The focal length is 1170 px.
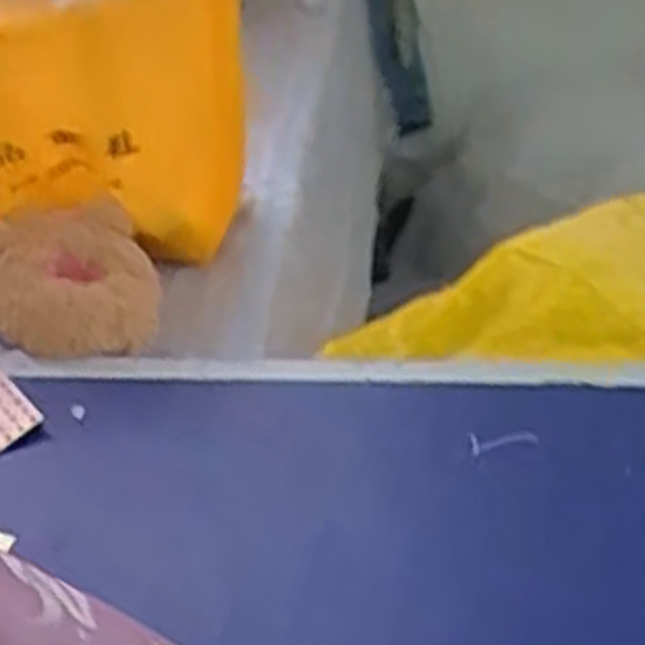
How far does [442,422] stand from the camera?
676 millimetres

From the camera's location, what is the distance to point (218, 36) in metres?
0.90

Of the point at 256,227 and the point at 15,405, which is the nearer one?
the point at 15,405

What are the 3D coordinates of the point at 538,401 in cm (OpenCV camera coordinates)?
(12.7, 4.6, 68.5)

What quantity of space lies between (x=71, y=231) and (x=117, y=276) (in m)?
0.06

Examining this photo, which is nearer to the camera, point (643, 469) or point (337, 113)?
point (643, 469)

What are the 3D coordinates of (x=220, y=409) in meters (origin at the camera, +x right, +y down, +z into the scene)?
(-0.061, 0.052, 0.705)

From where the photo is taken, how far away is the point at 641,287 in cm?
84.2

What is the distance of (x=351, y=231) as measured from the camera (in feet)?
3.94

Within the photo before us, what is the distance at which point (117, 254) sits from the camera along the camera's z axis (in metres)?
0.81

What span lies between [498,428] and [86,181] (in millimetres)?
342

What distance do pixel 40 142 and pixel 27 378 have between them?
16.2 cm

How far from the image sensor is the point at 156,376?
72.5 cm

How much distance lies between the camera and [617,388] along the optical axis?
688 millimetres

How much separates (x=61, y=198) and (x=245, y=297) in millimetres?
150

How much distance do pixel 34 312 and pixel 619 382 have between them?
367 millimetres

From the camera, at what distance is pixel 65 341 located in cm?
74.9

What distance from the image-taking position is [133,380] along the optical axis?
726 mm

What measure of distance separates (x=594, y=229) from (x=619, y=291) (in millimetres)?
77

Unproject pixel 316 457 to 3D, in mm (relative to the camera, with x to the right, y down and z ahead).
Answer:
(-4, 79, 686)

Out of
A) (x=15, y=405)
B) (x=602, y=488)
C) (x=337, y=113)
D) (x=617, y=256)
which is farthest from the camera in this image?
(x=337, y=113)

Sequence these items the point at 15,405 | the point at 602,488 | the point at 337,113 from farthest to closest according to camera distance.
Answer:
the point at 337,113 → the point at 15,405 → the point at 602,488

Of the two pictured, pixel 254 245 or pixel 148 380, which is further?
pixel 254 245
